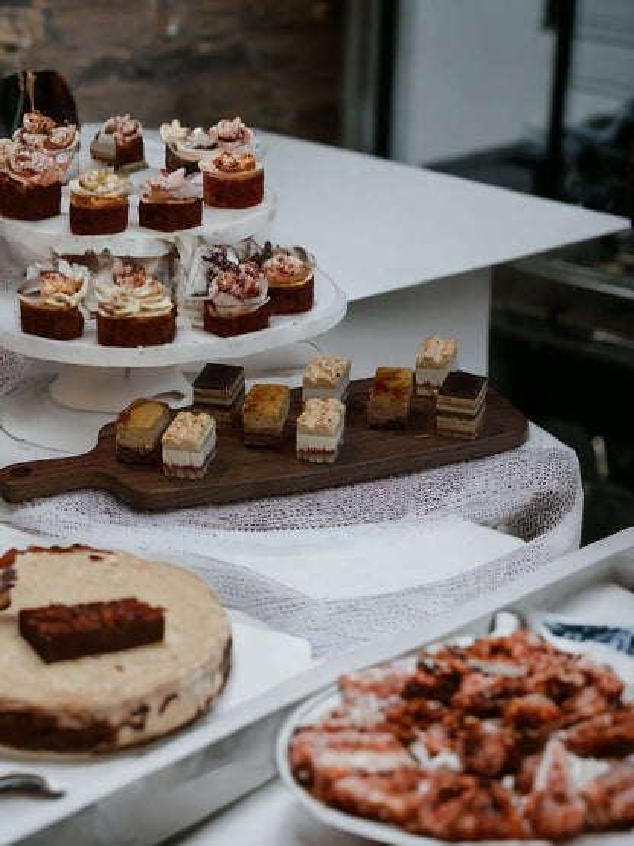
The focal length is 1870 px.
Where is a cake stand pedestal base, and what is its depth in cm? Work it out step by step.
Location: (118, 386)
Edges: (51, 389), (189, 384)
Apparent size = √((189 − 51)² + (389 − 384)²) = 138 px
Physical size ≈ 11.8 cm
Depth = focal length × physical size / apparent size = 1870 × 11.8 / 138 = 159.9 cm
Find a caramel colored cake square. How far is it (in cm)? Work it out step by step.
Location: (461, 406)
Edges: (454, 436), (467, 374)
Apparent size = √((467 − 454)² + (436 − 374)²) = 63 px
Physical size ≈ 5.0 cm
Depth = focal length × physical size / apparent size = 1870 × 5.0 / 63 = 148.4 cm
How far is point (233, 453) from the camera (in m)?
1.46
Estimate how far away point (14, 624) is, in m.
1.19
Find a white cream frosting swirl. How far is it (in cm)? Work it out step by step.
Location: (131, 294)
Edges: (95, 293), (168, 296)
Apparent size = √((168 − 95)² + (296 − 293)²) = 73 px
Physical size ≈ 5.8 cm
Depth = focal length × physical size / apparent size = 1870 × 5.8 / 73 = 148.6 cm
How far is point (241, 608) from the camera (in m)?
1.31
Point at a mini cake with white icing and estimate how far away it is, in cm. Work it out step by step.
Location: (320, 430)
Edges: (311, 462), (329, 398)
Apparent size = √((329 − 311)² + (462 − 398)²) = 66 px
Physical size ≈ 5.1 cm
Depth = focal length × physical size / apparent size = 1870 × 5.1 / 66 = 144.5 cm
